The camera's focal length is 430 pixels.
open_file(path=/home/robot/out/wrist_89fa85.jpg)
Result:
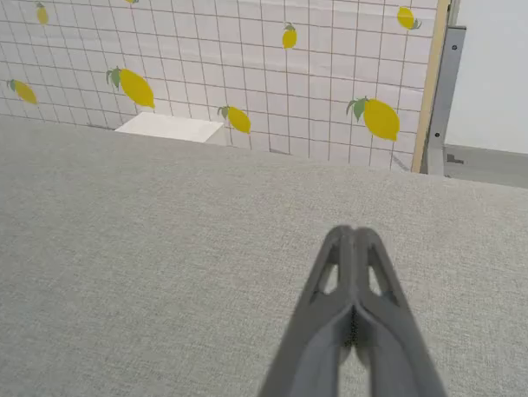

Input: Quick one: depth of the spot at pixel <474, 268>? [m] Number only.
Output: 0.296
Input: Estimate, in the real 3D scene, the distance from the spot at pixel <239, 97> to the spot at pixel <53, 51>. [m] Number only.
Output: 0.461
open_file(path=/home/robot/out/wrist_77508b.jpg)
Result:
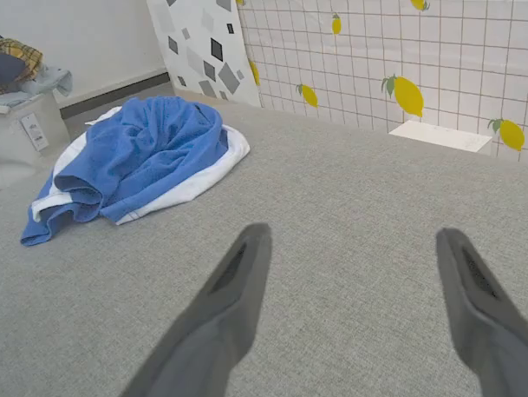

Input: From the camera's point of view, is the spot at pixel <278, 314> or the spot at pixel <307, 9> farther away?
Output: spot at pixel <307, 9>
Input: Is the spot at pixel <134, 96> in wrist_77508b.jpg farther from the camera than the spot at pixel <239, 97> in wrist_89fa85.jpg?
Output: yes
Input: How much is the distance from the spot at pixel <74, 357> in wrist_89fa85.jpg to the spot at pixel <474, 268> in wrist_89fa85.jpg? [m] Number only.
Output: 0.265
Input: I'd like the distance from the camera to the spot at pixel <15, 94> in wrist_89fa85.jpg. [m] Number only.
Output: 1.209
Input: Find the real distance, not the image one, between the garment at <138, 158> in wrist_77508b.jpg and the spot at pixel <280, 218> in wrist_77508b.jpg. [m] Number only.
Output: 0.174
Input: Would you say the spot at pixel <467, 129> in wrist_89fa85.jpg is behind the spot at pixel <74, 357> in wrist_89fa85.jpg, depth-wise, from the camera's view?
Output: yes
